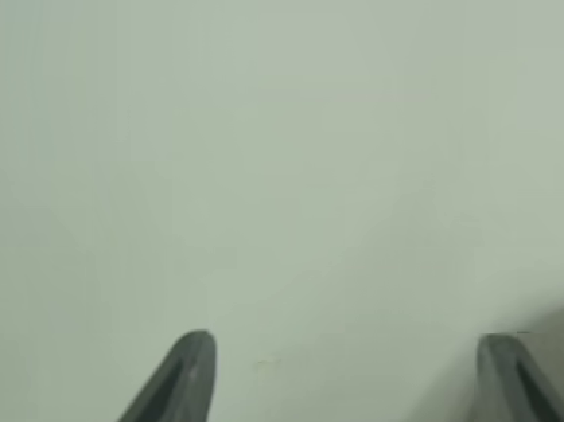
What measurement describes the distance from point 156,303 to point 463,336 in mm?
353

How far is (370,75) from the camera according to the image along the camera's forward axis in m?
0.553

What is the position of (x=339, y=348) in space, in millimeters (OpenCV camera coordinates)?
(61, 146, 678)

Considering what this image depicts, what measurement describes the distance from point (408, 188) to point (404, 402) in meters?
0.283

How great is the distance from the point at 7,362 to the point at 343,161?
338 millimetres

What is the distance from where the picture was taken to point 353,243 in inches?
24.50

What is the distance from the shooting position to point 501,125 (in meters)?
0.611

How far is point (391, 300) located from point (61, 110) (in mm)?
356

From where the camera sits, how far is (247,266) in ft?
1.964

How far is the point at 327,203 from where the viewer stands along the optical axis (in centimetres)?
59.6

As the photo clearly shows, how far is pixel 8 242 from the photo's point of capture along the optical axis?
524mm

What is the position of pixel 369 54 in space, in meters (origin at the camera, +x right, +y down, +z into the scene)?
(0.071, -0.123, 0.545)

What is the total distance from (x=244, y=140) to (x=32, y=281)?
0.205 metres

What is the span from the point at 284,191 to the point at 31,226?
203mm

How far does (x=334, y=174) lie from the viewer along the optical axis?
584mm

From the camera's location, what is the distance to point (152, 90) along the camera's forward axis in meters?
0.508

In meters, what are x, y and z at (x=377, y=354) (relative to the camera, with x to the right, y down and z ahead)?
(0.104, 0.156, 0.698)

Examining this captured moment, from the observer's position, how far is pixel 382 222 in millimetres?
620
